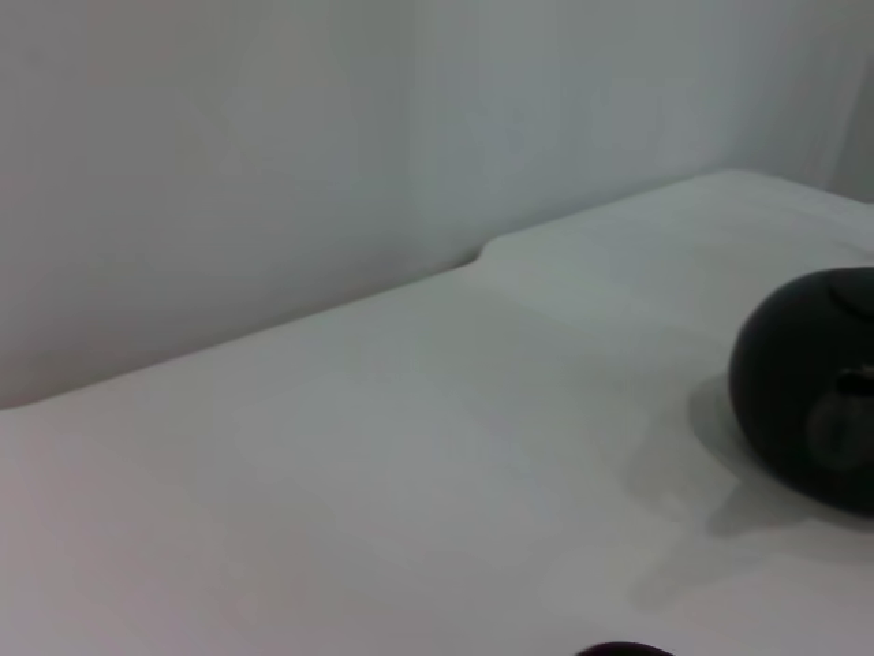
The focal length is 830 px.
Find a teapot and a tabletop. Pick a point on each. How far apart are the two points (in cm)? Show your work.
Teapot: at (806, 390), depth ≈ 35.2 cm
Tabletop: at (343, 453), depth ≈ 38.7 cm
Offset across the image ≈ 20.1 cm
Depth offset = 38.7 − 35.2 = 3.5 cm
Total distance = √(offset across the image² + depth offset²) = √(20.1² + 3.5²) = 20.4 cm
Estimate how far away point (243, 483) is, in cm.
36.4
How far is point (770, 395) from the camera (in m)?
0.370
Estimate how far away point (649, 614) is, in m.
0.312
